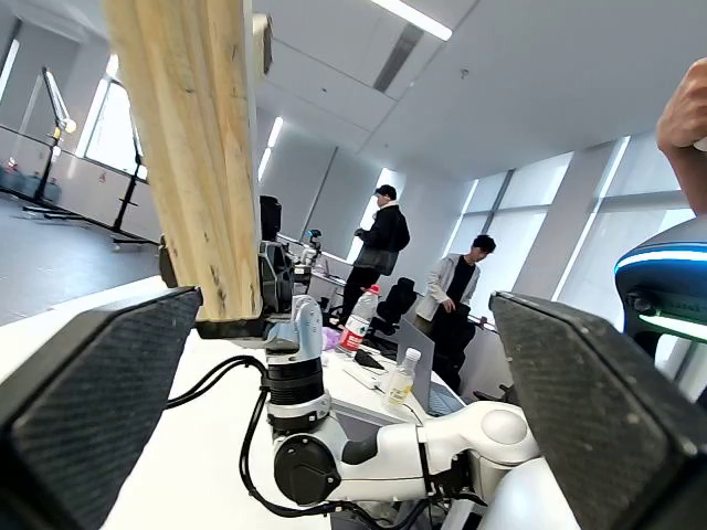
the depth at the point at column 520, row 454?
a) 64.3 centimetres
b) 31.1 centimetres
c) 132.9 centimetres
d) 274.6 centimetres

b) 31.1 centimetres

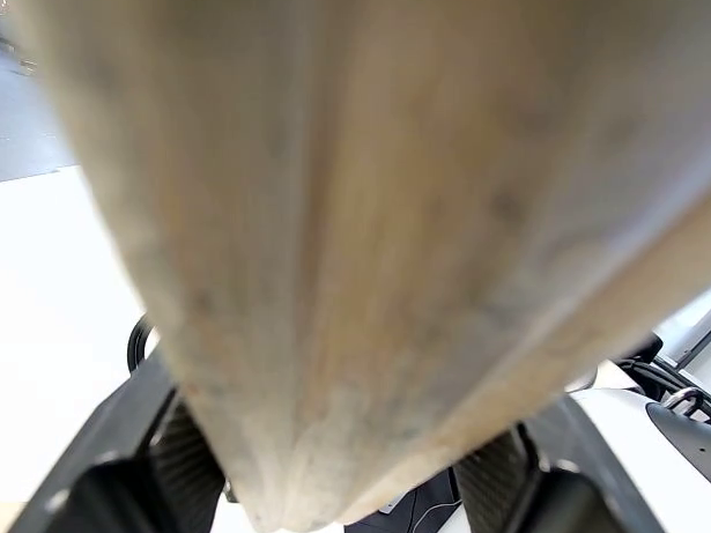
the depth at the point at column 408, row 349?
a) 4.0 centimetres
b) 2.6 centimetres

a) 4.0 centimetres

